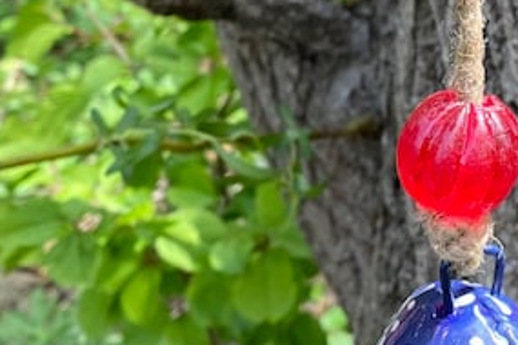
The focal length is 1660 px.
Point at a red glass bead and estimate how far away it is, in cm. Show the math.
Pixel: (460, 155)
Opposite edges: (417, 204), (504, 104)
Size in pixels = √((504 - 417)² + (204 - 104)²) = 133 px
Actual size ≈ 2.8 cm
Depth = focal length · actual size / size in pixels = 1660 · 2.8 / 133 = 34.9 cm
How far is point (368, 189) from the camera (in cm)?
53.3
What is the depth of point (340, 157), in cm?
53.7
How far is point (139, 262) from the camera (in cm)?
54.6
